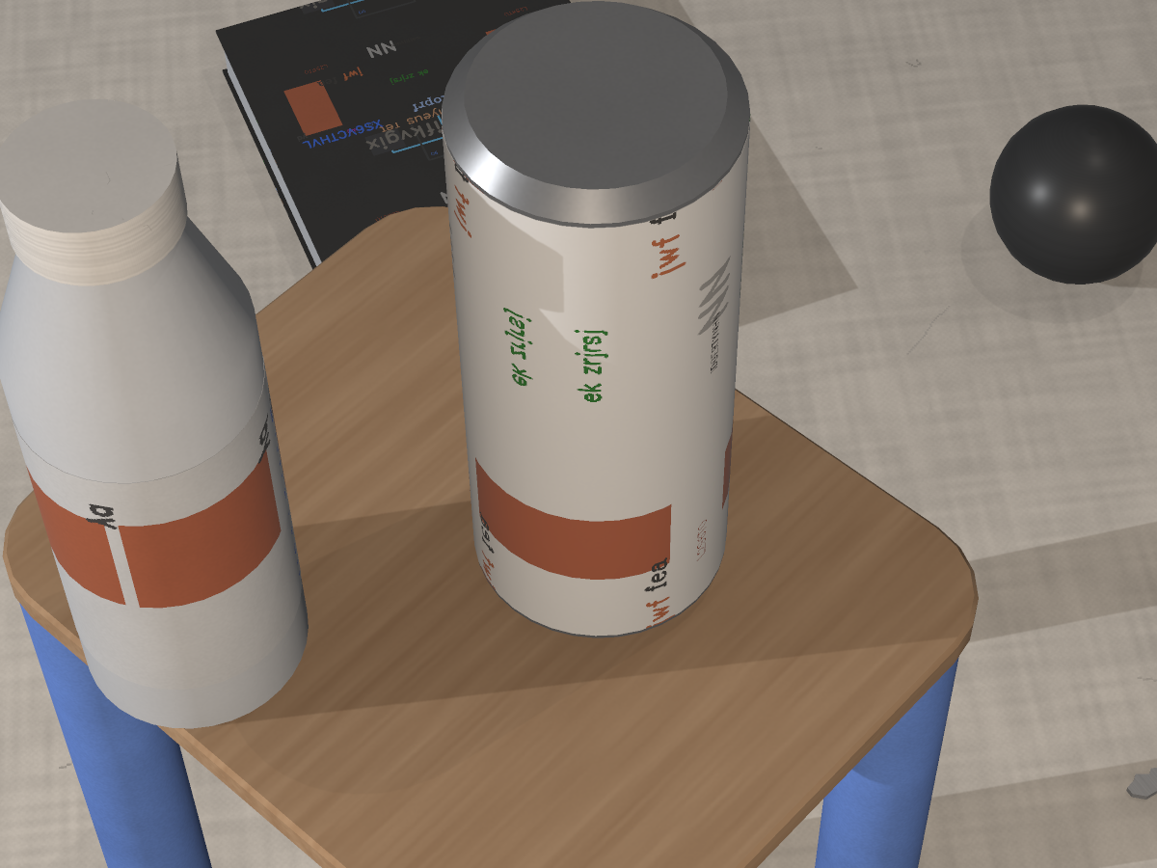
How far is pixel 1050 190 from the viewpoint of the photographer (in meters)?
0.812

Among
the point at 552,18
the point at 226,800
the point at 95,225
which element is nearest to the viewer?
the point at 95,225

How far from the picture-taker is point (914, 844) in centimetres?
61.4

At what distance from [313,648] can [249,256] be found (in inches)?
13.95

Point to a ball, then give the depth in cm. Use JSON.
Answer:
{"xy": [1077, 194], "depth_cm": 80.9}

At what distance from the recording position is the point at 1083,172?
80.9 cm

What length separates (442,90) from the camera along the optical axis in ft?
2.895

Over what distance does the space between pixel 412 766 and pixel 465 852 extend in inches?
0.87

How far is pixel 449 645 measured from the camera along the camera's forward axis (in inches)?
20.89

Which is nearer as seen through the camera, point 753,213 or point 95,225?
point 95,225

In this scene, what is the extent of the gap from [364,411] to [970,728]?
0.852ft

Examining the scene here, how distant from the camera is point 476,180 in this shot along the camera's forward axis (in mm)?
432

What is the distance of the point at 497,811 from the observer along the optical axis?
50.7cm

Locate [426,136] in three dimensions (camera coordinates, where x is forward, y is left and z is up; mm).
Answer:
(869, 51, 100)

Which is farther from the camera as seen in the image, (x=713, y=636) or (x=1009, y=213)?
(x=1009, y=213)

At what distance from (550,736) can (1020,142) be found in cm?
37.5

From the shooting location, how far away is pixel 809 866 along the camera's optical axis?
2.375 feet

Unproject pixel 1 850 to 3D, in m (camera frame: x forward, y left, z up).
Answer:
(0.730, 0.163, -0.118)
